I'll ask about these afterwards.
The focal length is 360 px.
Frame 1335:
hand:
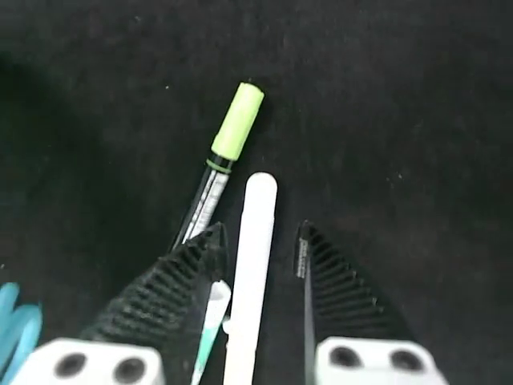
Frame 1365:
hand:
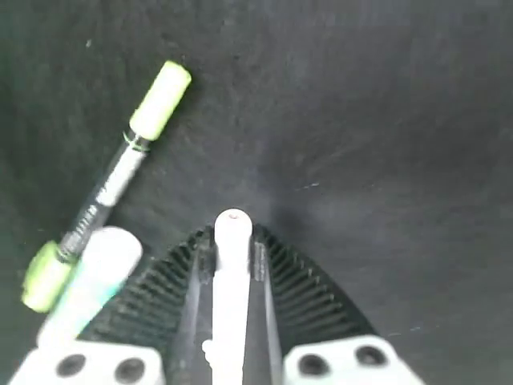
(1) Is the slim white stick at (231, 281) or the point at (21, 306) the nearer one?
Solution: The slim white stick at (231, 281)
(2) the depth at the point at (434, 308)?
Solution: Around 16.9cm
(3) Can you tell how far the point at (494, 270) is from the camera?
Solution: Around 15.4cm
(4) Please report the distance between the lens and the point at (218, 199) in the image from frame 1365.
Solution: Around 14.7cm
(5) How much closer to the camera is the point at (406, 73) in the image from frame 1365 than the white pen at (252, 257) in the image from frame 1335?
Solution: 2.5cm
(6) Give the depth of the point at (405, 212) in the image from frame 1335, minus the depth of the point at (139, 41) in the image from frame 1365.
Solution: 2.3cm
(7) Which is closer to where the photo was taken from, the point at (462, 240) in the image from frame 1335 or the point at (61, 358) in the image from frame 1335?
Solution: The point at (61, 358) in the image from frame 1335
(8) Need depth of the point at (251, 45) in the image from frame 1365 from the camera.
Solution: Around 11.5cm
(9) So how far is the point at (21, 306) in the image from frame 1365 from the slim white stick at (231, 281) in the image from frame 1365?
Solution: Around 13.3cm
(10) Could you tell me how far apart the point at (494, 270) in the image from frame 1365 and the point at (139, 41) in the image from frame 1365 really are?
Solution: Around 16.5cm
